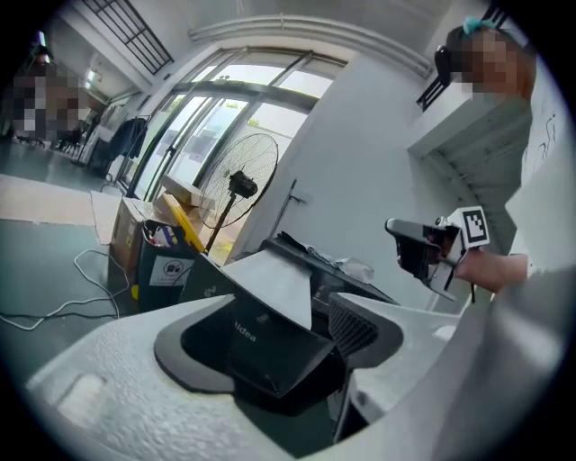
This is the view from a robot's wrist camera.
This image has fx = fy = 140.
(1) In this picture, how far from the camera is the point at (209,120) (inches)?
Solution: 71.0 inches
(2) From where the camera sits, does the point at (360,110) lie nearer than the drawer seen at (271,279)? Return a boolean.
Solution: False
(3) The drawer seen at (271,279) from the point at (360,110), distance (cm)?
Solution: 206.4 centimeters
